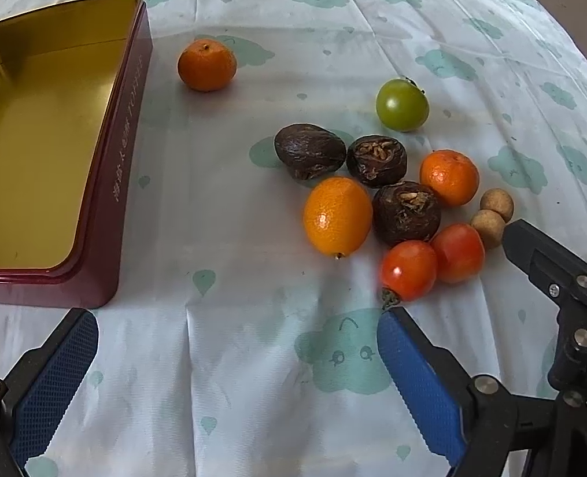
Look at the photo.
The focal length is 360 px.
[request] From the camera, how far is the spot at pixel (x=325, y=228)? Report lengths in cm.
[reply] The depth is 17.0 centimetres.
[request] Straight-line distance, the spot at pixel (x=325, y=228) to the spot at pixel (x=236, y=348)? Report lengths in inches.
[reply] 2.8 inches
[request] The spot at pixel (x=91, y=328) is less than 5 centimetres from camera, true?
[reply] no
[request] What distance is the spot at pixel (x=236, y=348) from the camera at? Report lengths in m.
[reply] Depth: 0.163 metres.
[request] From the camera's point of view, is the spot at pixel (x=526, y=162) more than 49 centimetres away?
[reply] no
